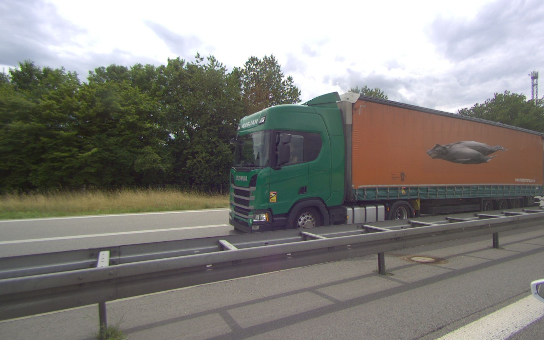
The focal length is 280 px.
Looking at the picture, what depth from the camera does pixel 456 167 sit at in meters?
10.8

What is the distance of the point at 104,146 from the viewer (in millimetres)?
24849

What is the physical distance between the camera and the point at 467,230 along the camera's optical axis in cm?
541

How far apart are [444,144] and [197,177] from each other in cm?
2255

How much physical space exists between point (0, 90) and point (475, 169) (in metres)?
35.3

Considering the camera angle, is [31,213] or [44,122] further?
[44,122]

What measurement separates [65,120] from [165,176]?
990 cm

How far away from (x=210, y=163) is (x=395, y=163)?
2166cm

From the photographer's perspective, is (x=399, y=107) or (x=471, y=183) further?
(x=471, y=183)

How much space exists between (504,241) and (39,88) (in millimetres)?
36653

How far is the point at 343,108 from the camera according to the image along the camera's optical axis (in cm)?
823

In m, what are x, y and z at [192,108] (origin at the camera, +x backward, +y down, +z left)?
(-30.73, -6.72, 8.98)

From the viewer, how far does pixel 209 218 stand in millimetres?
10272

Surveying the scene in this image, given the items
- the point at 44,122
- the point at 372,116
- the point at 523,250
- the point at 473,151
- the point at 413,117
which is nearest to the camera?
the point at 523,250

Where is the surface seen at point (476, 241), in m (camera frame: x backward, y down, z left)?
(-7.05, 1.68, -5.12)

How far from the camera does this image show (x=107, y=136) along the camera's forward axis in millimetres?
25650

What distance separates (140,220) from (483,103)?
50025mm

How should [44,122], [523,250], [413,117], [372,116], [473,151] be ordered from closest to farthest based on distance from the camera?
[523,250]
[372,116]
[413,117]
[473,151]
[44,122]

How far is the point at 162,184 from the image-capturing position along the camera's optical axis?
28.5 m

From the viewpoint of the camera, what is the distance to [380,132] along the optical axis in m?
8.66

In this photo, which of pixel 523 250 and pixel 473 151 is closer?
pixel 523 250

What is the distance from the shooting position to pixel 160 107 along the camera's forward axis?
34.3 m

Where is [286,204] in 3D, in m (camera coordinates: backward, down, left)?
(-8.11, 0.92, -0.35)
